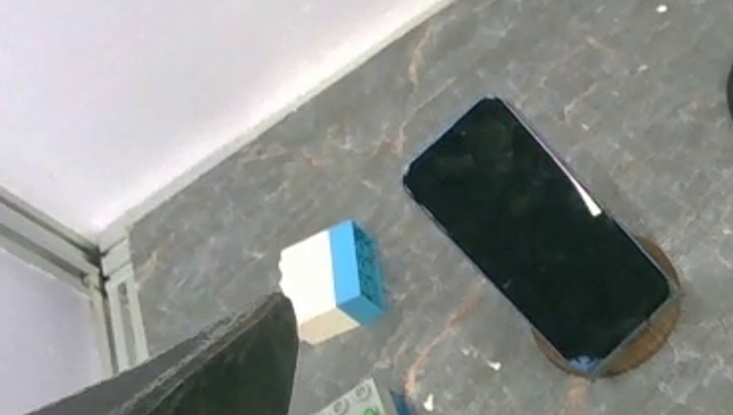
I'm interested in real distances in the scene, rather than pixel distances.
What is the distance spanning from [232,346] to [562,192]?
31.5cm

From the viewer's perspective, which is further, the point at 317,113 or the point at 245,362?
the point at 317,113

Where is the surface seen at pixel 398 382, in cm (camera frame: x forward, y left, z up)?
(55.4, -2.2, -11.1)

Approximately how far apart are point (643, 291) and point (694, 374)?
0.213 ft

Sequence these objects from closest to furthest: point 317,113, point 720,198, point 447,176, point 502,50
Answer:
1. point 447,176
2. point 720,198
3. point 502,50
4. point 317,113

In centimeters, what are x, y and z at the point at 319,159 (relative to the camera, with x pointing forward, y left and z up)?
(70.7, 3.4, 3.9)

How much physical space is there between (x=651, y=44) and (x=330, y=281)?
0.908ft

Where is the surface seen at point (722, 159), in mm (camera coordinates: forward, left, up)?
(505, -222, 31)

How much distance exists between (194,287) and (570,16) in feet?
1.170

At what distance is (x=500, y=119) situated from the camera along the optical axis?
405 millimetres

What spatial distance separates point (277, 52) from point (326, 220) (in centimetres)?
17.1

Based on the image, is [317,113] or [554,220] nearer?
[554,220]

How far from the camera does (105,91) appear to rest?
74.0 cm

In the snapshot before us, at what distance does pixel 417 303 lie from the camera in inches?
22.76

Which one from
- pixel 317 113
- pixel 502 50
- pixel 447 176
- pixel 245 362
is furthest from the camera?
pixel 317 113

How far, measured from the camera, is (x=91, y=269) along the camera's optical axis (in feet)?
2.676

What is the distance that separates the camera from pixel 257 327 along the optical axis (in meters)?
0.136

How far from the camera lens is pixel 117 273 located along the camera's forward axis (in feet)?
2.522

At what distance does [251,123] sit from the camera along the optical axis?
77.4 cm

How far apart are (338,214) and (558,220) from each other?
26.8 cm

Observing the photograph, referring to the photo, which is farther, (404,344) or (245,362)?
(404,344)

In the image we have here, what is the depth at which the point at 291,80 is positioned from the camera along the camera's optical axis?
766 millimetres

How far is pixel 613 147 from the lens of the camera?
0.554 m
